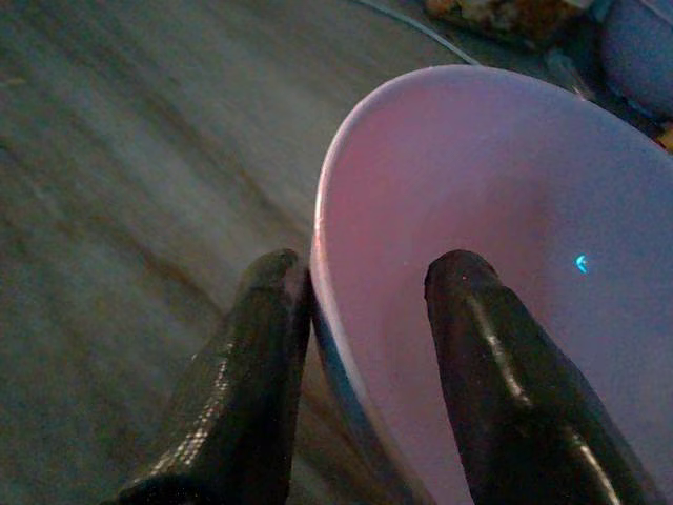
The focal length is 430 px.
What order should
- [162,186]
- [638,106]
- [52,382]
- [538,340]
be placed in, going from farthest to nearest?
[638,106], [162,186], [52,382], [538,340]

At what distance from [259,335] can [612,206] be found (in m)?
0.147

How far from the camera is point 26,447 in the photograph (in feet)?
0.318

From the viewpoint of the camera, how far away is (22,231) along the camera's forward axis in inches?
4.85

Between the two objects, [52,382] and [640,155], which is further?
[640,155]

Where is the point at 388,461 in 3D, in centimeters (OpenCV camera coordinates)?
(0.8, 3.4, 6.7)

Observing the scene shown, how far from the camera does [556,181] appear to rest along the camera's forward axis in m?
0.155

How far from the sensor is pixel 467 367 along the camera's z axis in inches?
2.72

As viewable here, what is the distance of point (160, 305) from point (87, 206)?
42 mm

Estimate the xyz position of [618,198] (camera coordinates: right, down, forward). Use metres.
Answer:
(0.103, -0.017, 0.153)

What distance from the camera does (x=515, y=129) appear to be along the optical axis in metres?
0.146

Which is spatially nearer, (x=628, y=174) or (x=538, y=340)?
(x=538, y=340)

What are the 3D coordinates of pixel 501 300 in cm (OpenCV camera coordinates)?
(2.8, 0.9, 7.3)

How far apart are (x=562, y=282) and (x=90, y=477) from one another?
163 millimetres

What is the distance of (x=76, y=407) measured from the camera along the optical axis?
0.104 metres

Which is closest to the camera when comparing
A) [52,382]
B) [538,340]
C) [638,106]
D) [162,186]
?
[538,340]

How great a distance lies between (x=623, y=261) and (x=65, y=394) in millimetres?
184

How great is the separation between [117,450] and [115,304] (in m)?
0.039

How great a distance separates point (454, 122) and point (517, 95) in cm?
2.3

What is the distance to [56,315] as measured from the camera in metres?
0.114

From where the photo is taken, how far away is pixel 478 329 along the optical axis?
69mm

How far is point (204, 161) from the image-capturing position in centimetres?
15.8
